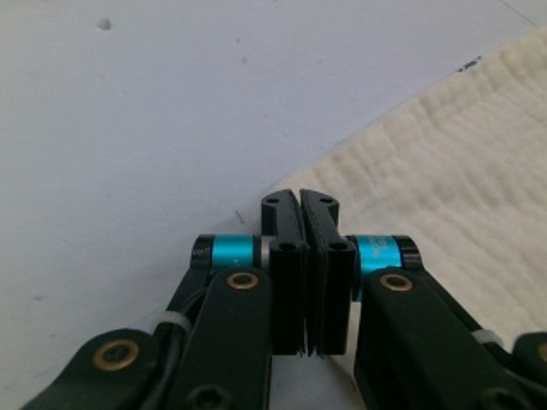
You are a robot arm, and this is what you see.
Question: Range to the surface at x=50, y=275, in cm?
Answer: 10.0

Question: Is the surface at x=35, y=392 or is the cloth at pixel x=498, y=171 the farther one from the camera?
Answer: cloth at pixel x=498, y=171

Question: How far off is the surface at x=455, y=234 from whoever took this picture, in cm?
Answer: 10.7

